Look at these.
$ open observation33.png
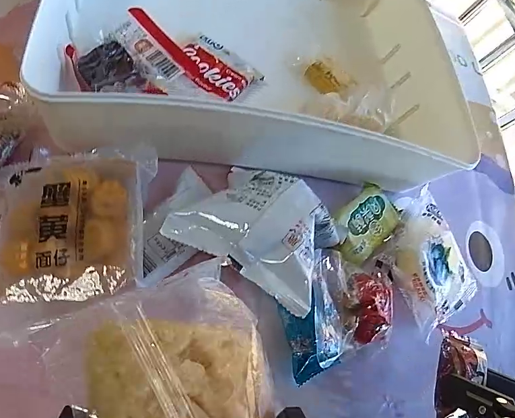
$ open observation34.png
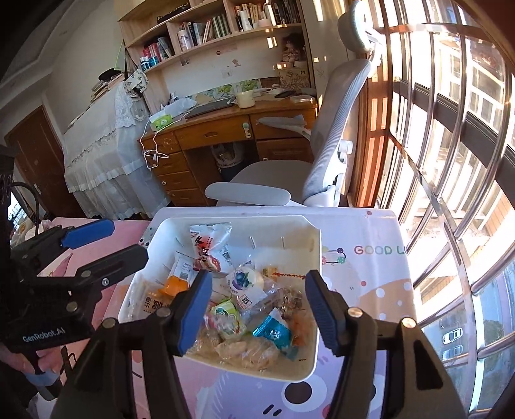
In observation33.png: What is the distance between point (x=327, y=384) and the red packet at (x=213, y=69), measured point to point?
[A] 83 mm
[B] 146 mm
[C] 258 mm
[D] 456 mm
C
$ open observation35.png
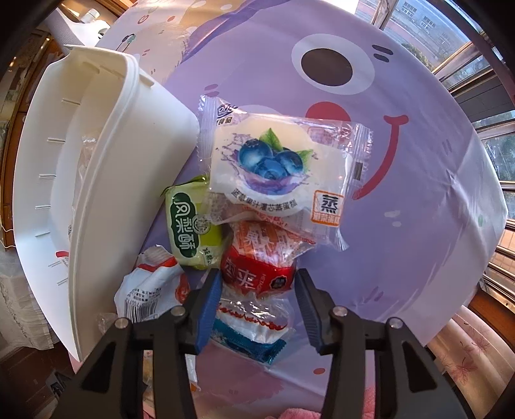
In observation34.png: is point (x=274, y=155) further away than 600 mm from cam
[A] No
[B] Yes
B
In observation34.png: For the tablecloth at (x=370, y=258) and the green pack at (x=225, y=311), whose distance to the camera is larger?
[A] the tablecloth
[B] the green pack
A
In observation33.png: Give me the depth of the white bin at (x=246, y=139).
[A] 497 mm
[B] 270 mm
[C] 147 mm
B
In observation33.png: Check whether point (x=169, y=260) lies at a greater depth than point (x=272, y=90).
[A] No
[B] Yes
A
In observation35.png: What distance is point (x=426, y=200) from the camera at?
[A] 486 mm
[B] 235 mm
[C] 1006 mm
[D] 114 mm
D
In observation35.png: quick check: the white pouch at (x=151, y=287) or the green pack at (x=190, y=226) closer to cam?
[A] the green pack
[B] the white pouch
B
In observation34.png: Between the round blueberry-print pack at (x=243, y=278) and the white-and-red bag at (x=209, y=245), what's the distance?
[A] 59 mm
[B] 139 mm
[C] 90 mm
C
